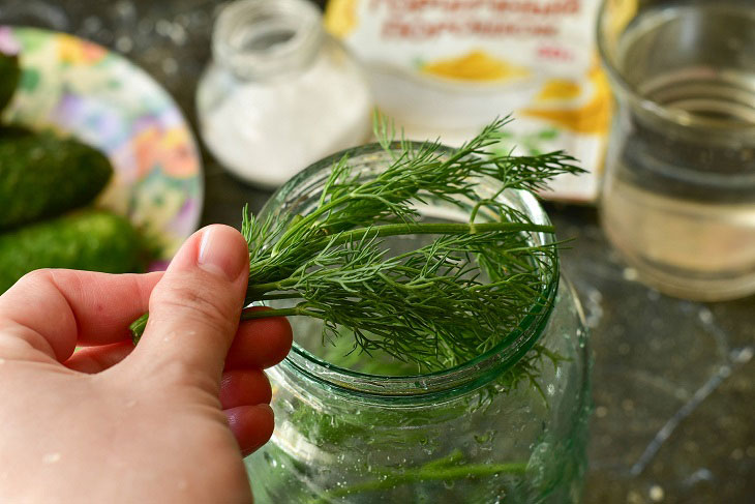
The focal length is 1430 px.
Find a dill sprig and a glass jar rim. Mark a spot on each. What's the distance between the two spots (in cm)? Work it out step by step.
Dill sprig: pixel (425, 277), depth ≈ 40.0 cm
Glass jar rim: pixel (438, 378), depth ≈ 39.2 cm
Offset across the image ≈ 2.7 cm
Depth offset = 40.0 - 39.2 = 0.8 cm
Straight-line distance = √(offset across the image² + depth offset²) = √(2.7² + 0.8²) = 2.8 cm
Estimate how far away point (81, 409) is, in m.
0.353
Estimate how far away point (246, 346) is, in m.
0.402
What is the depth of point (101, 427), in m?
0.349
